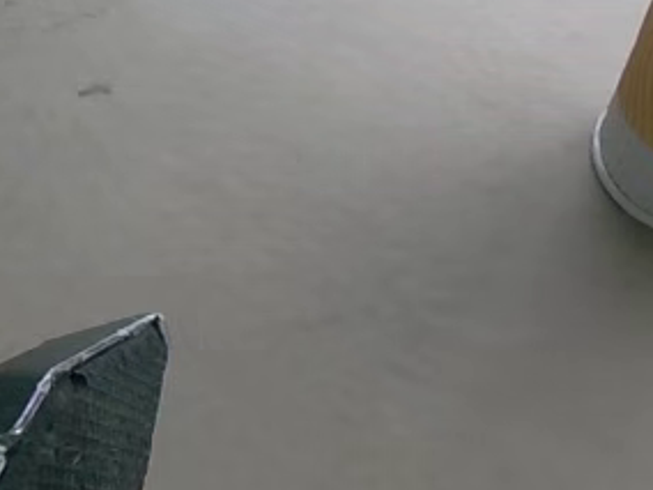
Operator: Depth estimate for the surface at column 40, row 458, please. I need it in cm. Round it. Return JSON.
Robot: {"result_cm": 7}
Operator: Could you estimate how far the surface at column 306, row 242 is from the camera in cm? Round it. Return JSON.
Robot: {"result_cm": 21}
Operator: How far back is the surface at column 359, row 42 relative to the surface at column 194, row 265, as seen by the camera in cm? Round it. Return JSON.
Robot: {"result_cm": 7}
Operator: How distant is the surface at column 40, row 458 from the surface at column 306, row 242 in cm? Round it. Return JSON.
Robot: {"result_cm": 14}
Operator: Which is nearer in depth, the surface at column 70, row 392 or the surface at column 212, row 150? Return JSON.
Robot: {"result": "surface at column 70, row 392"}
Operator: What's the z-distance of the surface at column 628, row 295 from the camera in cm? Round it. Return JSON.
Robot: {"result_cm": 20}
